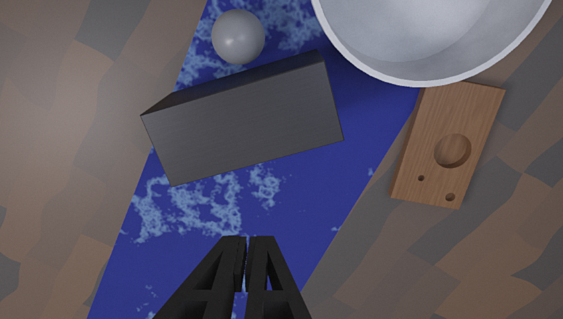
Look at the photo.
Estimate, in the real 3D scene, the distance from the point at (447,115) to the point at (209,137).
8 inches
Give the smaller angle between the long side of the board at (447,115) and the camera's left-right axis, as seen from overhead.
80°
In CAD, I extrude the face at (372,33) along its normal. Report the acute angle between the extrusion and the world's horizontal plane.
90°
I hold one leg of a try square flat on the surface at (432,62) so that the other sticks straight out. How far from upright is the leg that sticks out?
83°
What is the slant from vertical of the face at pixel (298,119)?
90°
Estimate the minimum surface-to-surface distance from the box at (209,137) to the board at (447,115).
3 inches
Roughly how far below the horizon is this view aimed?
69°
